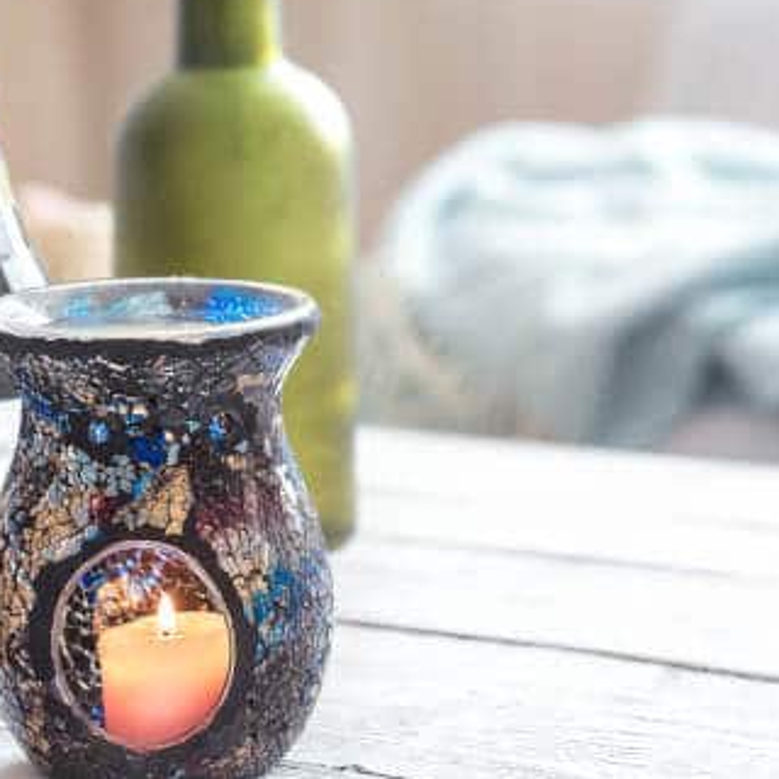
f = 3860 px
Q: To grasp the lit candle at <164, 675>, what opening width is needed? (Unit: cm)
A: Roughly 3.7 centimetres
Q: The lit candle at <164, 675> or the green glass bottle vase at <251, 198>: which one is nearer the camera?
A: The lit candle
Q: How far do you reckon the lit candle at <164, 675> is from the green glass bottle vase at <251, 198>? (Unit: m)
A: Roughly 0.291 metres
